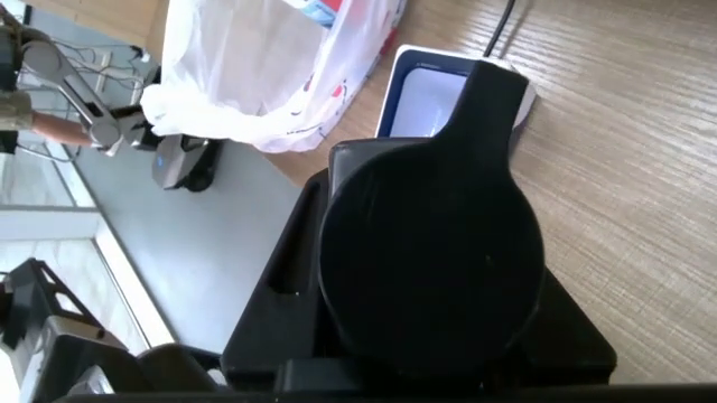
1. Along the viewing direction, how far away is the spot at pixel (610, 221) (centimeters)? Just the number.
25.5
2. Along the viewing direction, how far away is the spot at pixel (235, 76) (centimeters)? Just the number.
47.1
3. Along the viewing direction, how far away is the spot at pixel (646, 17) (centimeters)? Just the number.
24.3
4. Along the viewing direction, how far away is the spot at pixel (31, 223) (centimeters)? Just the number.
249.3
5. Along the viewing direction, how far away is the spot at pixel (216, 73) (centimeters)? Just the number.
45.4
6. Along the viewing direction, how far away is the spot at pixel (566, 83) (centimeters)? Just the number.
27.6
